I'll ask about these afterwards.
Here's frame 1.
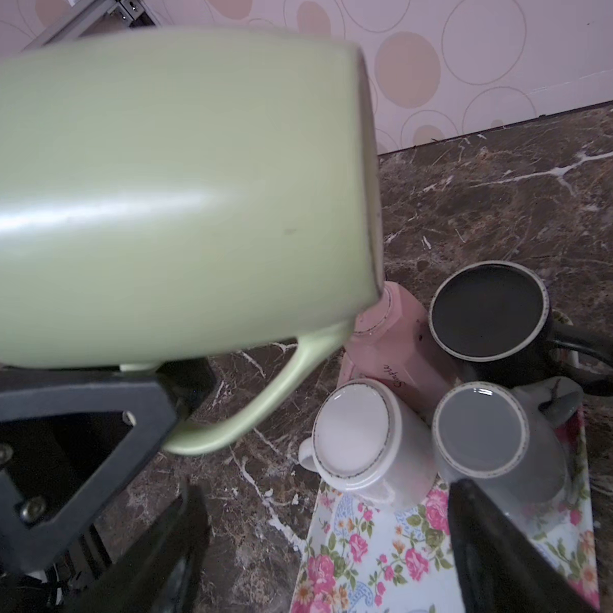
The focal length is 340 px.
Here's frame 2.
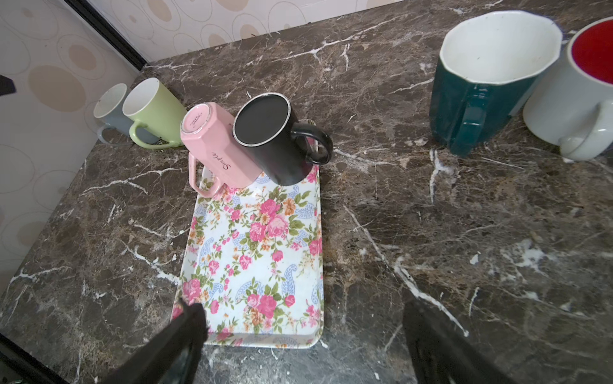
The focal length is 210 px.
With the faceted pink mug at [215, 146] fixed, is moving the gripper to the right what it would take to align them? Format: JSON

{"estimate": false}

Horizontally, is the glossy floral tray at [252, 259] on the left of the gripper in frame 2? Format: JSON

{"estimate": true}

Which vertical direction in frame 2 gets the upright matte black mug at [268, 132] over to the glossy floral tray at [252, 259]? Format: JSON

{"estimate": "down"}

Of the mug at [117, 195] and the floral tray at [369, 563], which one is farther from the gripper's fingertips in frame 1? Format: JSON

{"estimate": "floral tray"}

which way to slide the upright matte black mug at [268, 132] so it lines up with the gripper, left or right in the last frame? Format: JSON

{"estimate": "right"}

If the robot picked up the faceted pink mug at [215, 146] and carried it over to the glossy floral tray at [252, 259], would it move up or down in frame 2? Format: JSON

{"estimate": "down"}

